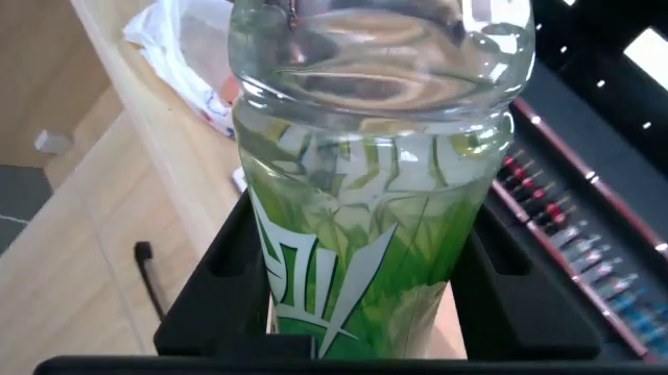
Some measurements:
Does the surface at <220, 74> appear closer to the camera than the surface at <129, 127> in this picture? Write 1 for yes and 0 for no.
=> 0
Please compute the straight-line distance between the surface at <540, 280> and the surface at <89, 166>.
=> Measured in 3D, the distance from the surface at <540, 280> to the surface at <89, 166> is 0.530 m.
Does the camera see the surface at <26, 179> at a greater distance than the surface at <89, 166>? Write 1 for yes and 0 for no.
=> 1
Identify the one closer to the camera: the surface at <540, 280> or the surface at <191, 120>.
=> In the comparison between the surface at <540, 280> and the surface at <191, 120>, the closer to the camera is the surface at <540, 280>.
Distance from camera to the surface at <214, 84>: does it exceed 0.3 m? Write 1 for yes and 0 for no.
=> 1
